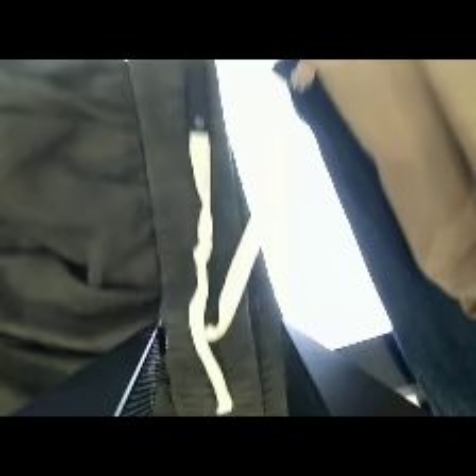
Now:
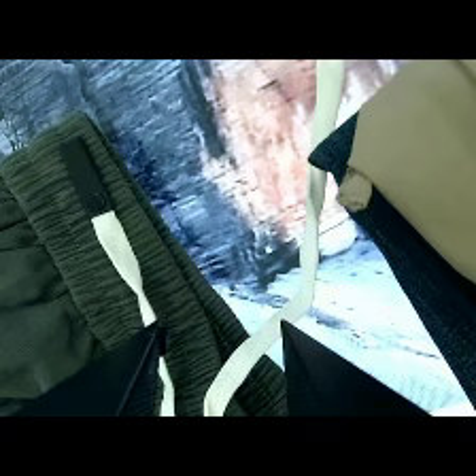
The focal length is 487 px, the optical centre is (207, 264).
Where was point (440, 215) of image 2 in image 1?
[353, 103]
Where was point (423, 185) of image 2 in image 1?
[345, 81]
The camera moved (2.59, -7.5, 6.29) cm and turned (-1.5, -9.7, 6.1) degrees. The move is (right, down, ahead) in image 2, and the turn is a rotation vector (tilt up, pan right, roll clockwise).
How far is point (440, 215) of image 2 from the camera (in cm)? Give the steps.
Match in image 1: (353, 103)
Lens distortion: small
Without the rotation = (353, 103) rotated by (1.5, 9.7, -6.1) degrees = (430, 57)
Shift in y = 57 − 215 = -158 px
Pixels from centre = 57 − 264 = -207 px
Depth = (focal length × move down − pixels from centre × move ahead) ÷ shift = (487 × (-7.5) − (-207) × 6.29) ÷ (-158) = (-3652.5 − (-1302.03)) ÷ (-158) = -2350.47 ÷ (-158) = 14.9 cm
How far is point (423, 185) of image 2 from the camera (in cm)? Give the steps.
Match in image 1: (345, 81)
Lens distortion: small
Without the rotation = (345, 81) rotated by (1.5, 9.7, -6.1) degrees = (418, 35)
Shift in y = 35 − 185 = -150 px
Pixels from centre = 35 − 264 = -229 px
Depth = (focal length × move down − pixels from centre × move ahead) ÷ shift = (487 × (-7.5) − (-229) × 6.29) ÷ (-150) = (-3652.5 − (-1440.41)) ÷ (-150) = -2212.09 ÷ (-150) = 14.7 cm
